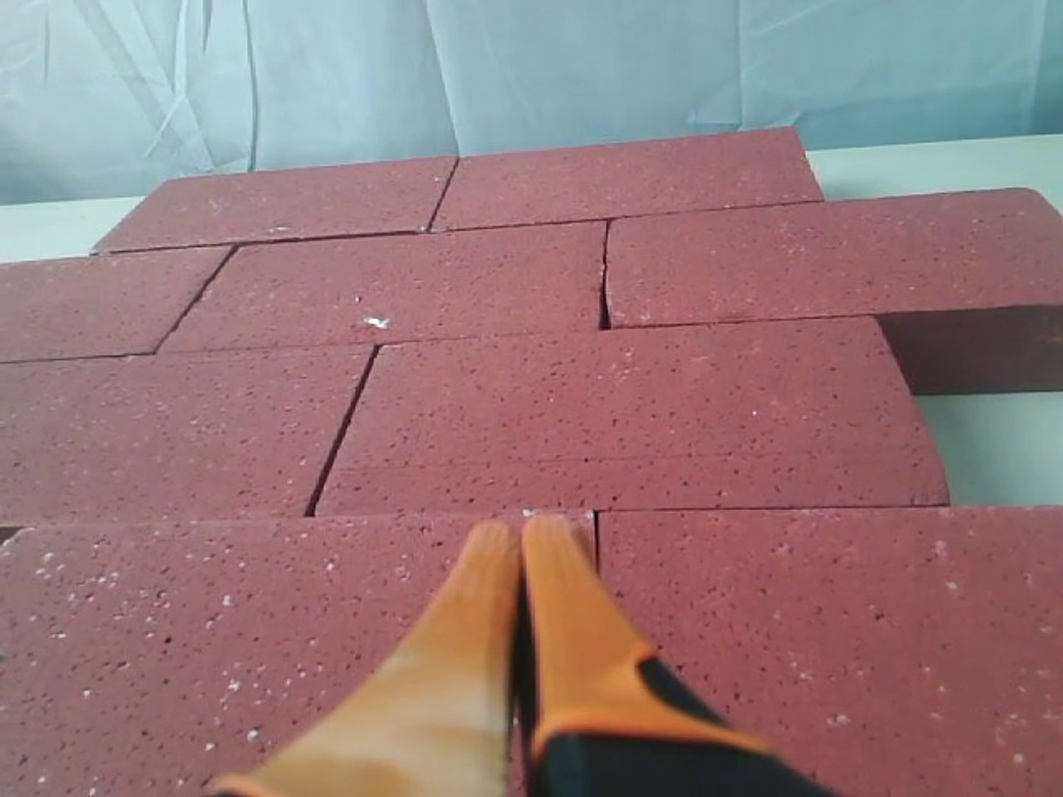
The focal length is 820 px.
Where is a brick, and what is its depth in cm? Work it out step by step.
Pixel: (758, 166)
Endpoints: (446, 194), (807, 164)
Size in the image = √((807 - 446)² + (194 - 164)²) = 362 px
Actual size ≈ 23.4 cm
Depth = focal length × actual size / size in the image = 820 × 23.4 / 362 = 53.0 cm
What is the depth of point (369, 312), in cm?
44.5
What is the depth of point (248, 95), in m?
0.731
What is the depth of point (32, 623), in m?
0.298
